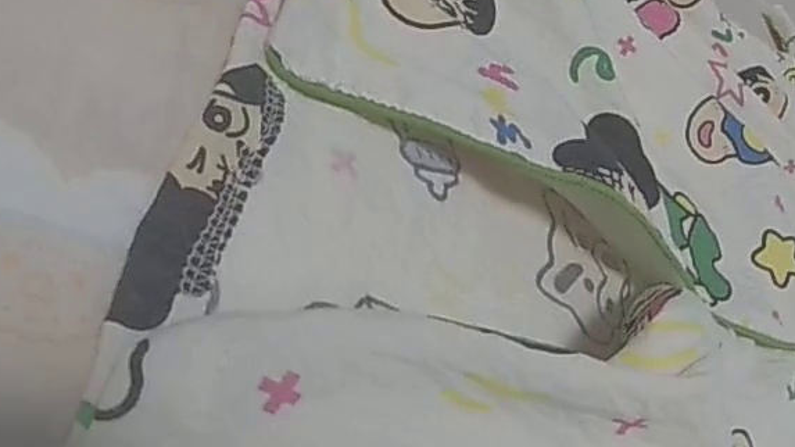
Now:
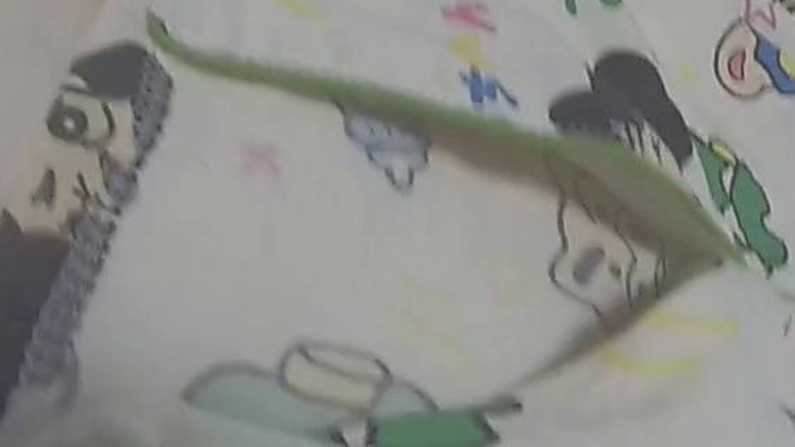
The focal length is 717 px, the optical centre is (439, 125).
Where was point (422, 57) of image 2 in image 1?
[462, 103]
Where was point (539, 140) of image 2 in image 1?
[541, 176]
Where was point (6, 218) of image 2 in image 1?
[169, 178]
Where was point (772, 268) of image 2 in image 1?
[716, 301]
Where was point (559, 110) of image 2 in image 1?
[561, 154]
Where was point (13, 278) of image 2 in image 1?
[175, 218]
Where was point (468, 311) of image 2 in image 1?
[478, 296]
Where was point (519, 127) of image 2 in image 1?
[529, 163]
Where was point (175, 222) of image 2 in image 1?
[282, 201]
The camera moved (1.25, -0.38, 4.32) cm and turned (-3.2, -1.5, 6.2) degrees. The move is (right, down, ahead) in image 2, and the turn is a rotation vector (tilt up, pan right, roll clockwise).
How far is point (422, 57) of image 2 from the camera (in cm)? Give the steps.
Match in image 1: (462, 103)
Lens distortion: small
Without the rotation = (462, 103) rotated by (3.2, 1.5, -6.2) degrees = (476, 59)
Parallax in x = 476 - 422 = 54 px
Pixels from centre = 476 - 439 = 37 px
Depth = (focal length · move right - pixels from centre · move ahead) / parallax = (717 · 1.25 - 37 · 4.32) / 54 = (896.25 - 159.84) / 54 = 736.41 / 54 = 13.6 cm
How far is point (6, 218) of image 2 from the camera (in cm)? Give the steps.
Match in image 1: (169, 178)
Lens distortion: too large to triangulate
Estimated depth ≈ 8.7 cm
